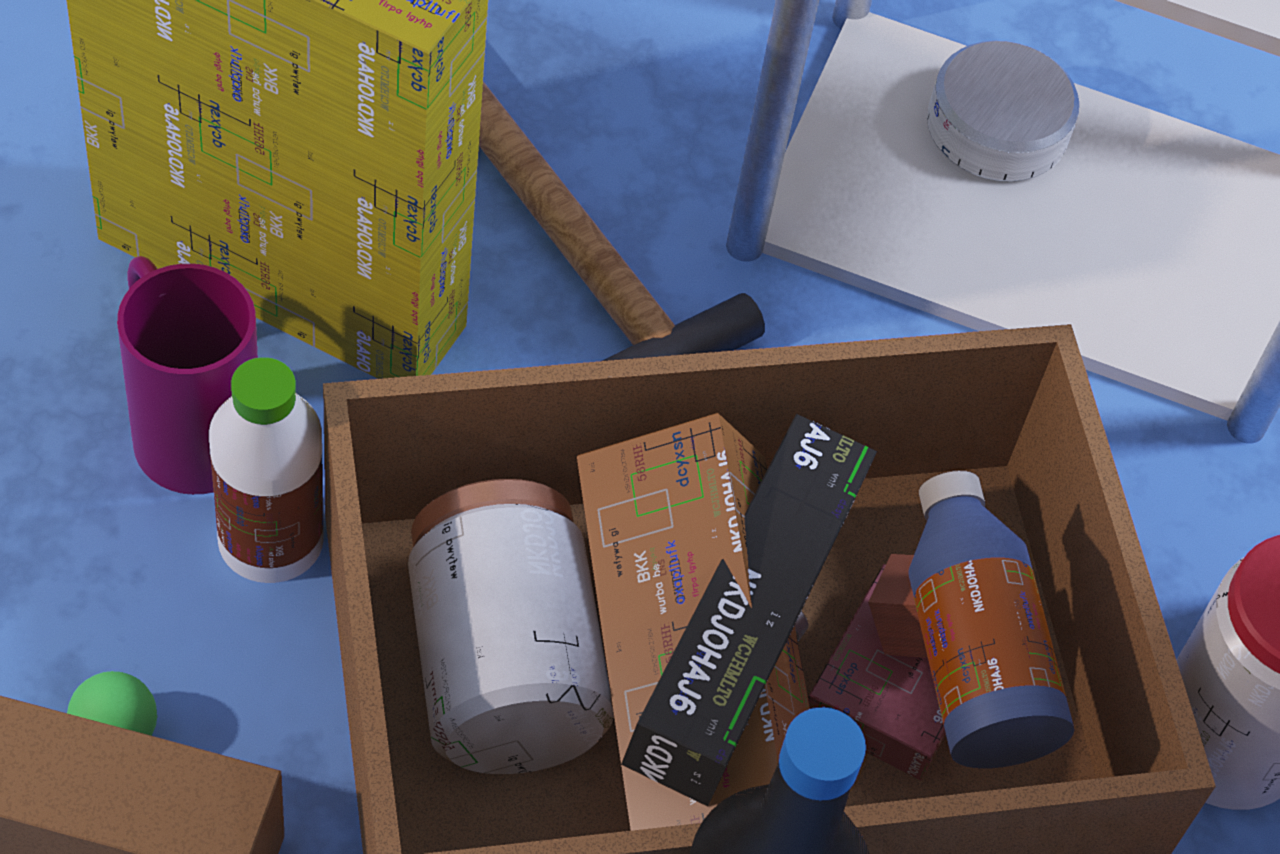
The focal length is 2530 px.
What's the camera's distance to pixel column 604, row 75? Around 1.51 m
Which of these is closer to the viewer: the can seen at column 1002, row 110 or the bottle seen at column 985, row 631? The bottle
The bottle seen at column 985, row 631 from pixel column 245, row 68, distance? Around 0.44 m
the depth at the jar seen at column 507, row 628? Around 1.19 m
What's the range from the camera to the mug seen at column 181, row 336? Around 1.31 m
Which is further into the scene, pixel column 670, row 179 or pixel column 744, row 717? Pixel column 670, row 179
